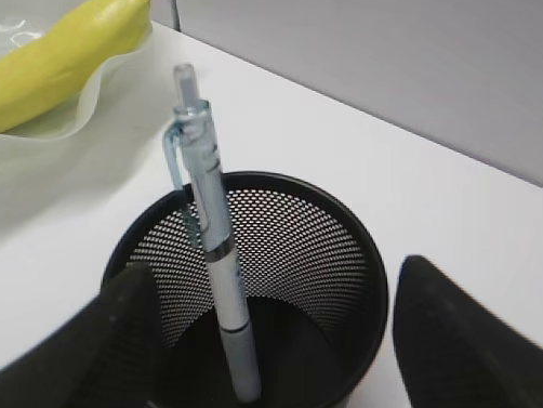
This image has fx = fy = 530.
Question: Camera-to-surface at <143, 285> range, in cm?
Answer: 10.7 cm.

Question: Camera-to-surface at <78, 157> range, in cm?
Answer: 30.7 cm.

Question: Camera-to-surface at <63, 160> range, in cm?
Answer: 30.6 cm.

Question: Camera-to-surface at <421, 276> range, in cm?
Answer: 10.6 cm.

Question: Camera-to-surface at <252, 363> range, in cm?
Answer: 20.5 cm.

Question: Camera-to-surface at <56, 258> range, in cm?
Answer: 27.0 cm.

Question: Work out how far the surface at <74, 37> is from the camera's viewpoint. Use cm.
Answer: 28.5 cm.

